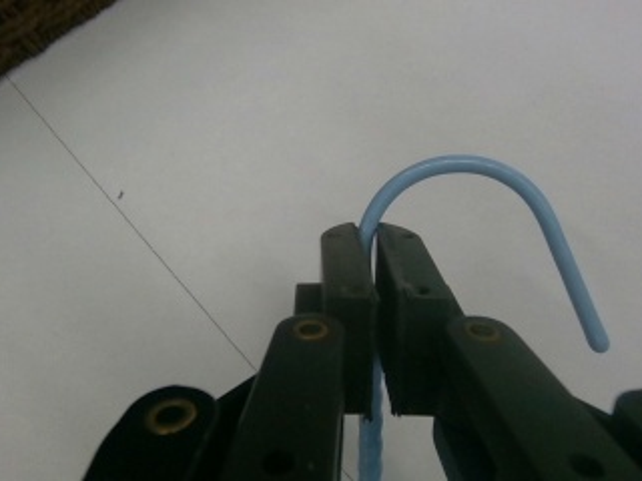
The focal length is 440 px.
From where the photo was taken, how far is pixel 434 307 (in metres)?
0.074

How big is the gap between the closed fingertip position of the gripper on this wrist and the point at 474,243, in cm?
7.2

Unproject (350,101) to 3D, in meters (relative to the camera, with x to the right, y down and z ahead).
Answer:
(0.013, -0.061, 0.190)

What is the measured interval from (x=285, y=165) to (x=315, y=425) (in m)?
0.141

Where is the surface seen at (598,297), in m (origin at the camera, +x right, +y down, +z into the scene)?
(0.101, 0.021, 0.157)

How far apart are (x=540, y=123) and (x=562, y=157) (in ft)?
0.058

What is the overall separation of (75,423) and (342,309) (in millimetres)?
125

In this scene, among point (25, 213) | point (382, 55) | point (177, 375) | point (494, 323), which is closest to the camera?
point (494, 323)

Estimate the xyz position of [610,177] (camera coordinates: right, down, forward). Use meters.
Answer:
(0.117, -0.025, 0.173)

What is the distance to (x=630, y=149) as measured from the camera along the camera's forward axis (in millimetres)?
177

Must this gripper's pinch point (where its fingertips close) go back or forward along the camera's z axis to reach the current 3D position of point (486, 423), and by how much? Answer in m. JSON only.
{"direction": "back", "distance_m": 0.058}

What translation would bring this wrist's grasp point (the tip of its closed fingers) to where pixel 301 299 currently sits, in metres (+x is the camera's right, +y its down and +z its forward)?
(-0.014, 0.006, -0.024)

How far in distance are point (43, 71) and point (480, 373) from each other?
0.752 feet

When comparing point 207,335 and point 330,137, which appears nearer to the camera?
point 207,335

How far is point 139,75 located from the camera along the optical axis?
0.200 metres

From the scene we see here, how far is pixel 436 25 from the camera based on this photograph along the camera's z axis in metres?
0.203

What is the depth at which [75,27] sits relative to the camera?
0.210m

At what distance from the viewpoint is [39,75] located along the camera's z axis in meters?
0.202

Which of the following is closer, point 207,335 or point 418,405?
point 418,405

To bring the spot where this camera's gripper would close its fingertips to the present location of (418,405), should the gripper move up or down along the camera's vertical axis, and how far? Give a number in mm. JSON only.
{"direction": "down", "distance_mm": 23}

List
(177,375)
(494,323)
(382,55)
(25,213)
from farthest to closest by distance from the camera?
(382,55), (25,213), (177,375), (494,323)

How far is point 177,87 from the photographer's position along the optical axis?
197mm

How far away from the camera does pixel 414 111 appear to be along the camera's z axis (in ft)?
0.615

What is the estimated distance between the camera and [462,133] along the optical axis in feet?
0.599

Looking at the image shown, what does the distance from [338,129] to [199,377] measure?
113mm

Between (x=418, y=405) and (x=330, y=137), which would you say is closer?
(x=418, y=405)

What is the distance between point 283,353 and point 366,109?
14.7 centimetres
